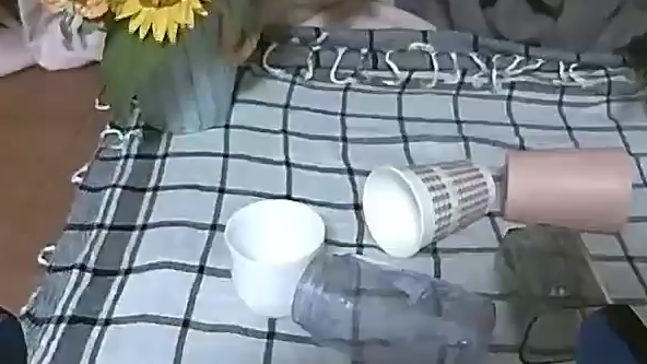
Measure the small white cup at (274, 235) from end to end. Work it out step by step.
Actual size: about 7.9 cm
Endpoints: (241, 299), (292, 201)
Size in pixels = sqrt((292 - 241)^2 + (299 - 201)^2) = 110 px
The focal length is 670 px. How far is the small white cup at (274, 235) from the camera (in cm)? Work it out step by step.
Distance = focal length * actual size / size in pixels = 670 * 7.9 / 110 = 48.1 cm
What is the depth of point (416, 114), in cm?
70.6
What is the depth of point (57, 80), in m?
0.781
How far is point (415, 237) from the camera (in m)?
0.496
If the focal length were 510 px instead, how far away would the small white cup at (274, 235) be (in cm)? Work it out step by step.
Distance = focal length * actual size / size in pixels = 510 * 7.9 / 110 = 36.6 cm
